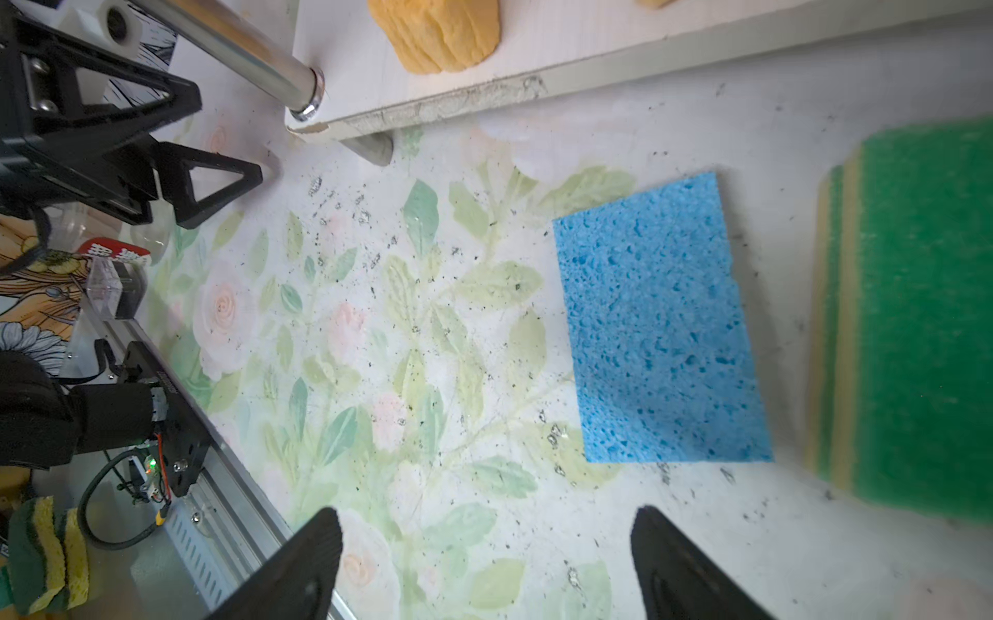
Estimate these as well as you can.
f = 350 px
<question>If you cut the photo vertically between the blue sponge @ (667, 390) and the green-topped sponge @ (887, 450), would the green-topped sponge @ (887, 450) be on the left-hand piece?</question>
<answer>no</answer>
<question>Suppose wrapping paper unrolled sideways across the frame reached the green-topped sponge @ (887, 450) first and the blue sponge @ (667, 390) second. Which edge, left or right, did it start at?</question>
<answer>right</answer>
